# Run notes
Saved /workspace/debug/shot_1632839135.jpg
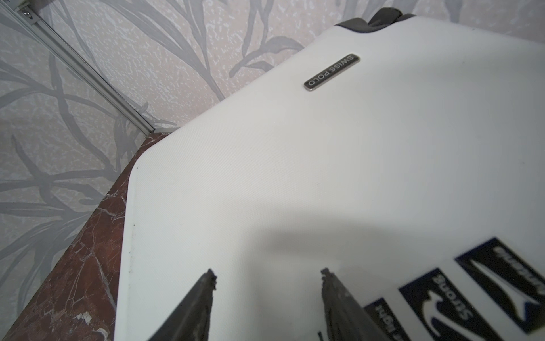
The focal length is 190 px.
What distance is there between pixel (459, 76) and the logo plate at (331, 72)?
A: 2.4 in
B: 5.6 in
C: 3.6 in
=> C
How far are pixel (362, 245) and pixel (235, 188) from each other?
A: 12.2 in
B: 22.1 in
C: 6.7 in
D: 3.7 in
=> D
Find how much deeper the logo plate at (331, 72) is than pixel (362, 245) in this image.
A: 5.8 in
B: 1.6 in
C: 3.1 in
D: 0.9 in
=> C
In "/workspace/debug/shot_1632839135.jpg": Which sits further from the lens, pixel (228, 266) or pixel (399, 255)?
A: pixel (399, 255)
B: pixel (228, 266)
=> B
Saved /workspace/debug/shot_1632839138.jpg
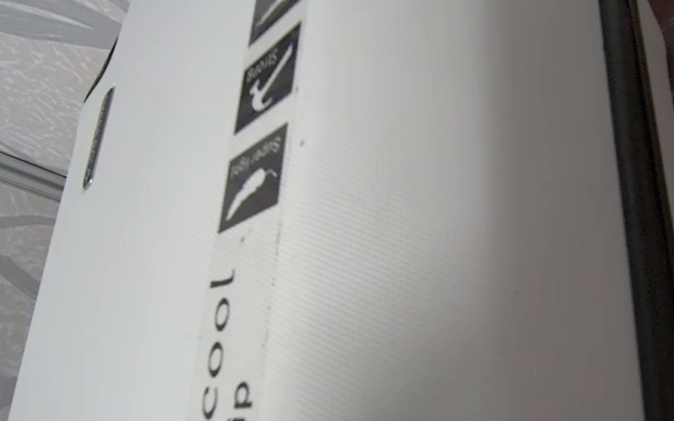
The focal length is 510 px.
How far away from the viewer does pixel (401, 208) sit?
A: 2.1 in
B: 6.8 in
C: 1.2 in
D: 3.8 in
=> D
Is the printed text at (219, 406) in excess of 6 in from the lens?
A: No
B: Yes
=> A
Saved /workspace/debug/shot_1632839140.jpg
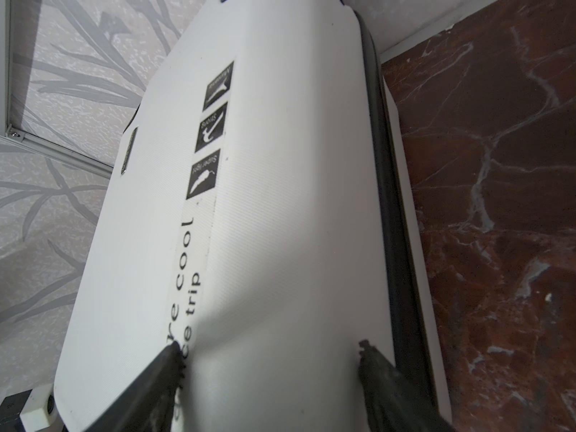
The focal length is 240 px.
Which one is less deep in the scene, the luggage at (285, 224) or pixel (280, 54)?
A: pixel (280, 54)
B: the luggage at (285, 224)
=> B
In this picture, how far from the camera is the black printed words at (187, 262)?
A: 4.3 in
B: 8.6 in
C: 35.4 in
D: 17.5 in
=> A
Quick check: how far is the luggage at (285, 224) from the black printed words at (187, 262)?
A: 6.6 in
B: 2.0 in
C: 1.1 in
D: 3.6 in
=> B
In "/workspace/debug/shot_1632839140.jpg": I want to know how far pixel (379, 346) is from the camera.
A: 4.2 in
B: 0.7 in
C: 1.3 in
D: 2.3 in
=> A
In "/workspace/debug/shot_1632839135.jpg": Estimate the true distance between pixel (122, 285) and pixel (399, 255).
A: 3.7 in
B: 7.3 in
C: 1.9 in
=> B
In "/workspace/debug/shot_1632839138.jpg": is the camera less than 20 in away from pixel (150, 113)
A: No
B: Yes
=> B
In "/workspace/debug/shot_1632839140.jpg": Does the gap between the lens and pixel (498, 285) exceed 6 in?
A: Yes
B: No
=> A
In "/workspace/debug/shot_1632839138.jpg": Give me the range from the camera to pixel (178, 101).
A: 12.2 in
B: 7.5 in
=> B
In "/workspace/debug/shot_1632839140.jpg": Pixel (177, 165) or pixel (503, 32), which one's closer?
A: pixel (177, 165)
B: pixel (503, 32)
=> A
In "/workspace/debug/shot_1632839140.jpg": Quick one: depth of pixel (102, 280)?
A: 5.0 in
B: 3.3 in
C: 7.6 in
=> C
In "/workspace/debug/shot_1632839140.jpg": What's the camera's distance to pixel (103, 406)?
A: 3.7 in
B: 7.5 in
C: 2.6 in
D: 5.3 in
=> D
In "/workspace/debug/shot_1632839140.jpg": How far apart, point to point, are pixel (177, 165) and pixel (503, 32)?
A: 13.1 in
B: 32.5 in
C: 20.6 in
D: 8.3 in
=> A
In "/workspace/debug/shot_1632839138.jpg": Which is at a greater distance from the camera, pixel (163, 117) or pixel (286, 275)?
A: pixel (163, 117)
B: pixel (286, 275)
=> A
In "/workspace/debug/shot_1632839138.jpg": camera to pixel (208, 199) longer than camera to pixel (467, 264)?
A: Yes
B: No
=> A
